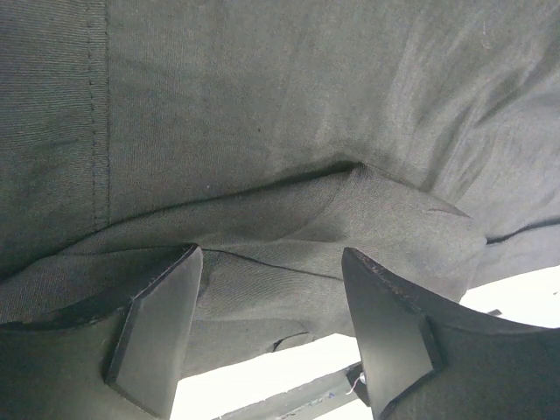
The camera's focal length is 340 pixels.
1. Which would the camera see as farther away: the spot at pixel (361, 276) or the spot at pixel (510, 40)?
The spot at pixel (510, 40), I'd say.
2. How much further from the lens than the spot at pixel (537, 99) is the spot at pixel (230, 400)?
Around 0.077 metres, I think.
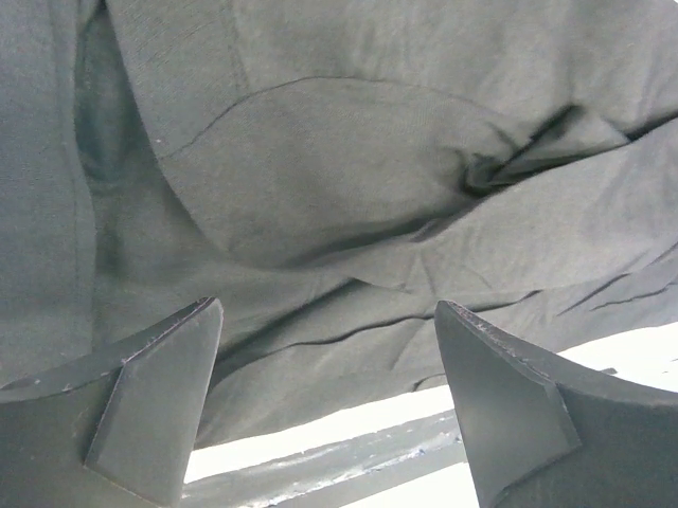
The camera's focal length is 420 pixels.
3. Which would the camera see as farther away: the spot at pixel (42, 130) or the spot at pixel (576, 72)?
The spot at pixel (576, 72), I'd say.
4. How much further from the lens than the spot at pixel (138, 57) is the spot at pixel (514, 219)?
Around 0.125 metres, I think.
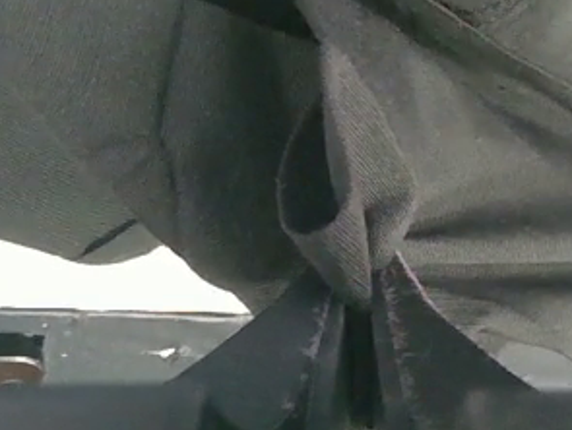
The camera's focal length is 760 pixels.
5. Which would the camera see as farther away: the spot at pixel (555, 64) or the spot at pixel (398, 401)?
The spot at pixel (555, 64), I'd say.
